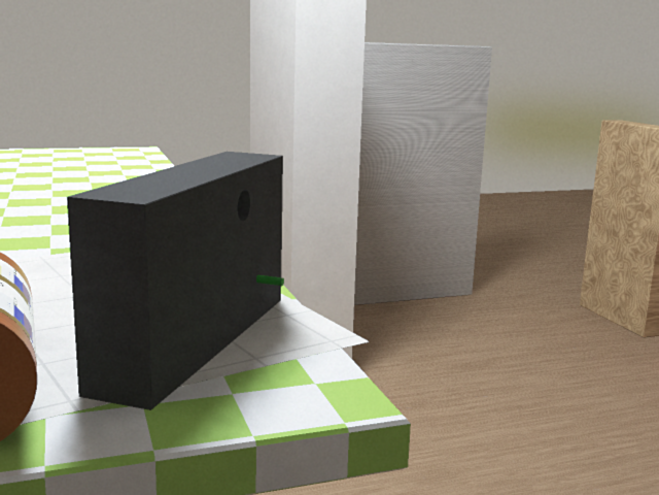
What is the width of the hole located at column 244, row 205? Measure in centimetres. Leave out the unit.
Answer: 2.0
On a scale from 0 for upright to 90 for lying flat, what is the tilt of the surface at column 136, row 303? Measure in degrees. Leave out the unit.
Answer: 0
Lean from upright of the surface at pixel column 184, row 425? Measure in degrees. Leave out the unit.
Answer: 90
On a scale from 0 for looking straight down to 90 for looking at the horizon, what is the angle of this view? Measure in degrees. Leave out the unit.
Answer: 75
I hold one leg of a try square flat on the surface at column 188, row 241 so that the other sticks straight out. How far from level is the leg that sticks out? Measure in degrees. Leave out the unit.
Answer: 0
